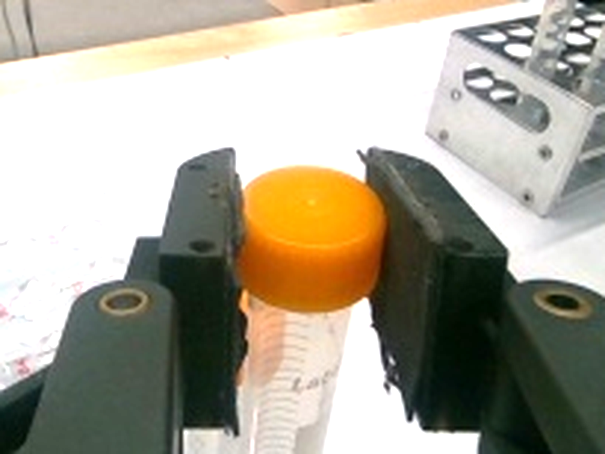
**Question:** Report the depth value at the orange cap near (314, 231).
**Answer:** Roughly 0.095 m

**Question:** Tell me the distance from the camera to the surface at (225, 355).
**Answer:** Roughly 0.081 m

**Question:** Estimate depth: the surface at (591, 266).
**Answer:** Roughly 0.351 m

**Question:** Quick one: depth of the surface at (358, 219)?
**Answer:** Roughly 0.099 m

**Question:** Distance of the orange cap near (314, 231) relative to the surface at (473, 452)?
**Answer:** Roughly 0.192 m

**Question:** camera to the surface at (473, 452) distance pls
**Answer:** Roughly 0.256 m

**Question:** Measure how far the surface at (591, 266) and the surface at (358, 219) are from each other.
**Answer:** Roughly 0.290 m

